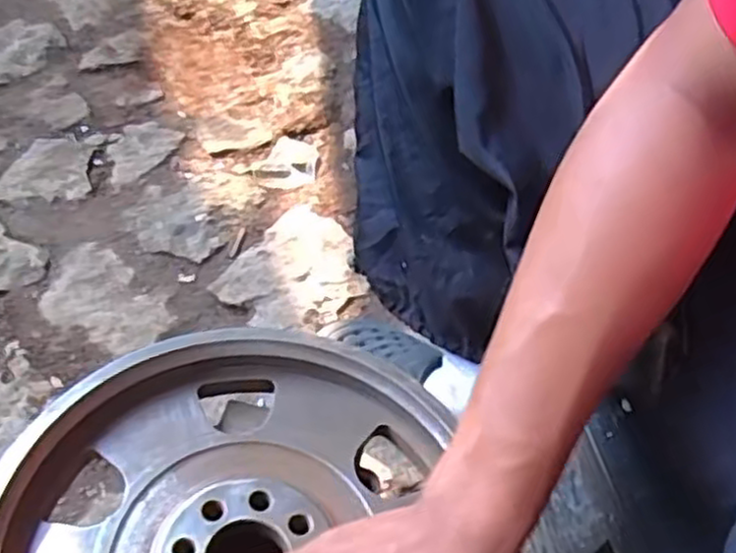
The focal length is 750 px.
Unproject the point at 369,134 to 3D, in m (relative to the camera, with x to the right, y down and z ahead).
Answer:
(-0.001, -0.112, 0.617)

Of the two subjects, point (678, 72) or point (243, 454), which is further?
point (243, 454)

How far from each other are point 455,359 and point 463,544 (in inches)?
11.25

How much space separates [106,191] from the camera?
102.3 centimetres

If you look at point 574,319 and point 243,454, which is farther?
point 243,454

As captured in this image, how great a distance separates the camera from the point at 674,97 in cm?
34.9

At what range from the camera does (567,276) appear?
14.50 inches

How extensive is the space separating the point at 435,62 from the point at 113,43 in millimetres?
906

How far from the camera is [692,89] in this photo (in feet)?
1.127

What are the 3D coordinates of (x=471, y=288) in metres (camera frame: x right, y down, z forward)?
(0.080, 0.012, 0.603)

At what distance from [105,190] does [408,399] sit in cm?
68.7

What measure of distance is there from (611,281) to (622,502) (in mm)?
194

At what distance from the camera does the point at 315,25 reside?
1.268m

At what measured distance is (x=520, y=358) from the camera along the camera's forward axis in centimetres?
37.7

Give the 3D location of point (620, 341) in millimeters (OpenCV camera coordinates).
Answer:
(120, 33, 368)

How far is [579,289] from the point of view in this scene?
36.5cm

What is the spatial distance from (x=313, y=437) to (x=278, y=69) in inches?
32.24

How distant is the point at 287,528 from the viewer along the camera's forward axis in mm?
446

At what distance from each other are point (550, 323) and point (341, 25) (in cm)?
99.8

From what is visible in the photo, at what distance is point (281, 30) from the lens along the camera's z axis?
1254 mm
